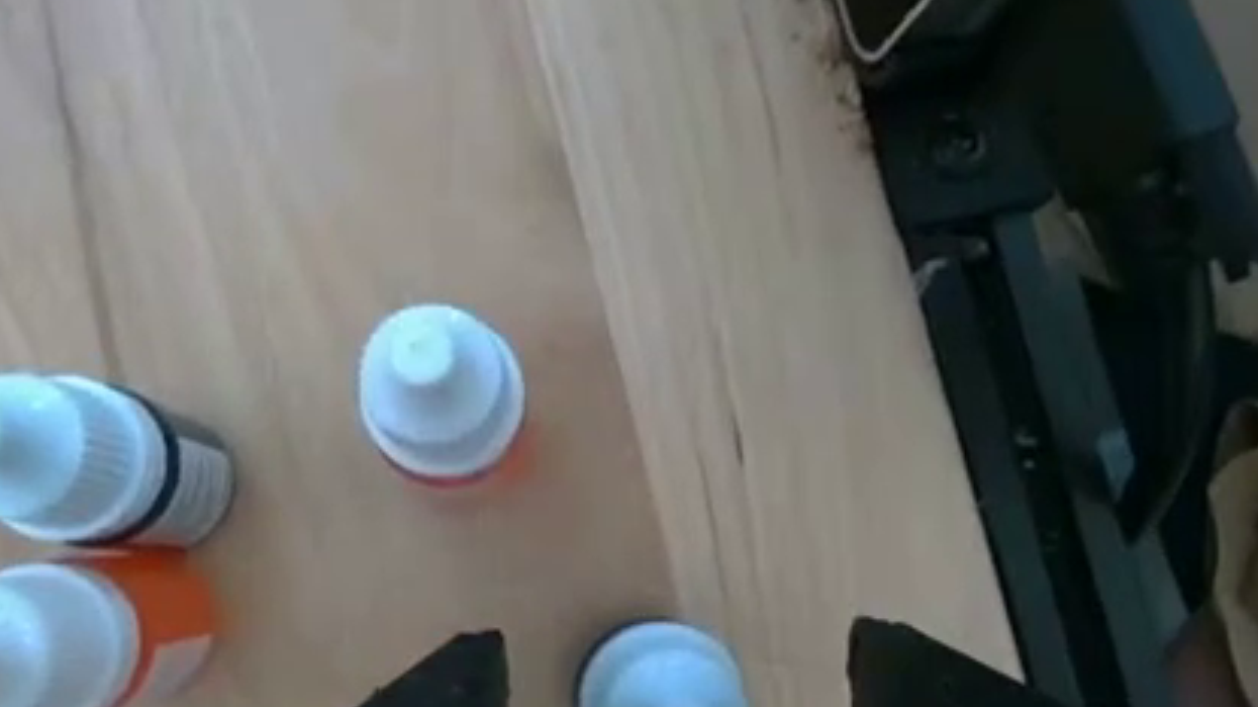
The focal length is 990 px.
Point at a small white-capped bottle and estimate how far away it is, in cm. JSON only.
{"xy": [92, 468], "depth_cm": 9.9}
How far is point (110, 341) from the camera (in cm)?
13.7
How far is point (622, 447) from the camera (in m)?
0.139
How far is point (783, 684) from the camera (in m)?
0.137
